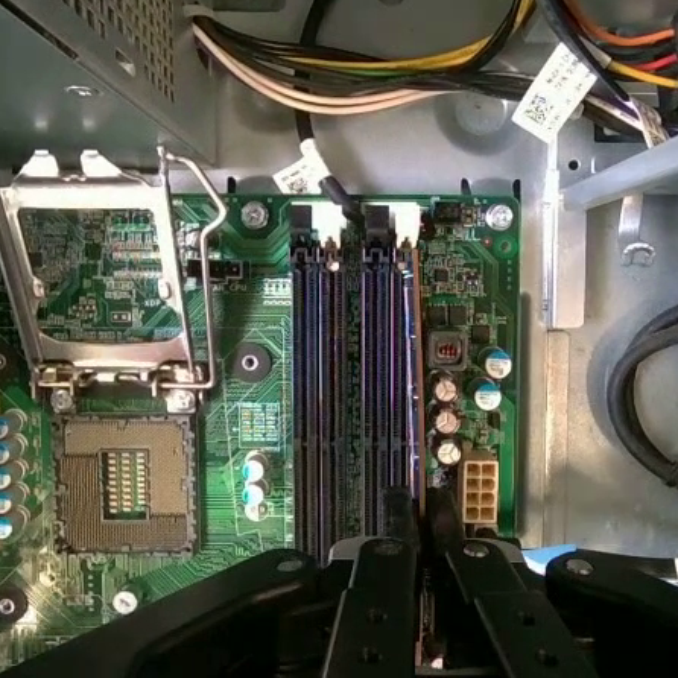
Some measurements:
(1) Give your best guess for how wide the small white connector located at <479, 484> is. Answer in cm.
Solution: 1.1 centimetres
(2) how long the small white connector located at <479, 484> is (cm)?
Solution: 2.1 centimetres
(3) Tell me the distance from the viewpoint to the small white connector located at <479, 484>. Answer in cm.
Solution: 17.2 centimetres
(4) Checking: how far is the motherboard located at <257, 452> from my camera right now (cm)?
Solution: 18.0 centimetres
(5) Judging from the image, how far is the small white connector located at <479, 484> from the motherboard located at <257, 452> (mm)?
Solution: 66 millimetres
